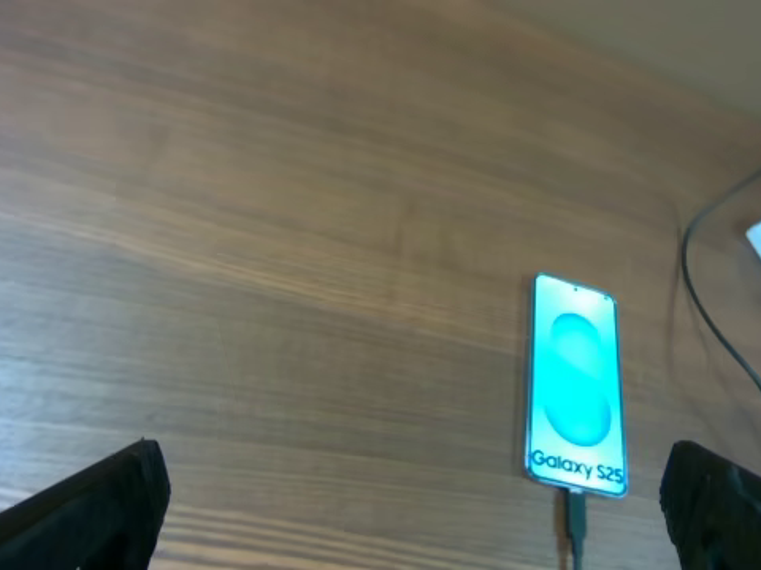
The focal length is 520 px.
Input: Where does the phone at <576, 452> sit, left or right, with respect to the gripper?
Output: Right, no doubt.
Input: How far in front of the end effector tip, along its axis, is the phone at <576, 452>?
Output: Around 6.8 inches forward.
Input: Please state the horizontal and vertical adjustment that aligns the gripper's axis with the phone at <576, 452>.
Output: Move the gripper 3.8 inches right and 6.4 inches down.
